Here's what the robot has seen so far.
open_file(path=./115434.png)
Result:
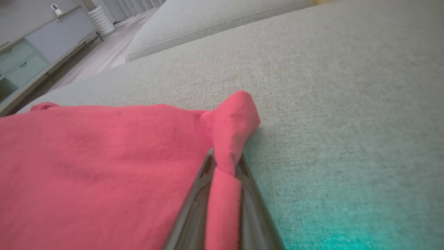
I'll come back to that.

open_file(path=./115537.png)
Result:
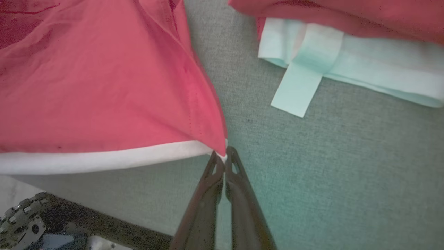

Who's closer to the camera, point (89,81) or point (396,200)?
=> point (396,200)
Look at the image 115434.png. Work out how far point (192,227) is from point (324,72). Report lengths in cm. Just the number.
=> 13.1
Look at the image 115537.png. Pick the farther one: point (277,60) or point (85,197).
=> point (85,197)
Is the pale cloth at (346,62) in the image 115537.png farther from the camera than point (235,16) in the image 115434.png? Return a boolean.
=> false
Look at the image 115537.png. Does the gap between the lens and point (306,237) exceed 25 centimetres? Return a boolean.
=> false
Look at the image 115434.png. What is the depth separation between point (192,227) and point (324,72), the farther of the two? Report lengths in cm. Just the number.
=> 6.3
